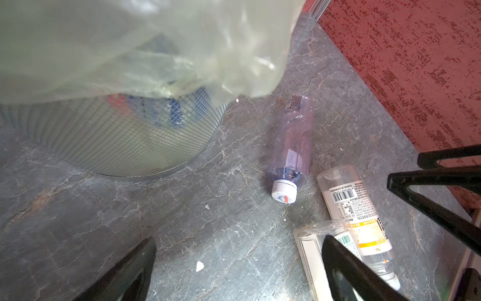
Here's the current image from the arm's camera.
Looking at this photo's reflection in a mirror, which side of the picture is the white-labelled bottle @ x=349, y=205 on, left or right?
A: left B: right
A
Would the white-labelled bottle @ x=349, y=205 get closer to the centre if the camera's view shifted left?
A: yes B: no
B
